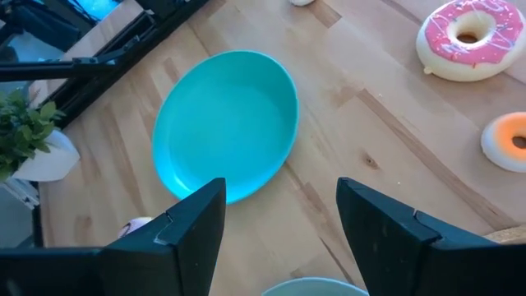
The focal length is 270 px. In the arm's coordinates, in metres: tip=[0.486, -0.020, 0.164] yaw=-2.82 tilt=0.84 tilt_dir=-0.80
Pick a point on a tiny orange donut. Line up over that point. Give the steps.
Tiny orange donut: pixel (505, 130)
Going straight down, the gripper lands at: (350, 225)
Offset right in the image ≈ 0.130 m
Offset up in the image ≈ 0.068 m
Image right, in the arm's axes = (cos(yaw), sin(yaw)) = (cos(-2.82), sin(-2.82)) = (-0.949, -0.316)
Image up, in the arm's axes = (-sin(yaw), cos(yaw)) = (0.316, -0.949)
Move = offset right · image right + offset up · image up = 0.130 · (-0.949, -0.316) + 0.068 · (0.316, -0.949) = (-0.102, -0.106) m
Goal = tip + move = (0.486, -0.020) + (-0.102, -0.106) = (0.384, -0.126) m
Distance to move = √((-0.102)² + (-0.106)²) = 0.147 m
Lined up before moving (within 0.02 m)? 0.147 ≥ 0.02, so no
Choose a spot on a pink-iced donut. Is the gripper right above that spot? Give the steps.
Pink-iced donut: pixel (459, 58)
Going straight down, the gripper lands at: (350, 225)
Offset right in the image ≈ 0.112 m
Offset up in the image ≈ 0.136 m
Image right, in the arm's axes = (cos(yaw), sin(yaw)) = (cos(-2.82), sin(-2.82)) = (-0.949, -0.316)
Image up, in the arm's axes = (-sin(yaw), cos(yaw)) = (0.316, -0.949)
Move = offset right · image right + offset up · image up = 0.112 · (-0.949, -0.316) + 0.136 · (0.316, -0.949) = (-0.063, -0.164) m
Goal = tip + move = (0.486, -0.020) + (-0.063, -0.164) = (0.423, -0.184) m
Distance to move = √((-0.063)² + (-0.164)²) = 0.176 m
Lined up (within 0.02 m)? 0.176 ≥ 0.02, so no
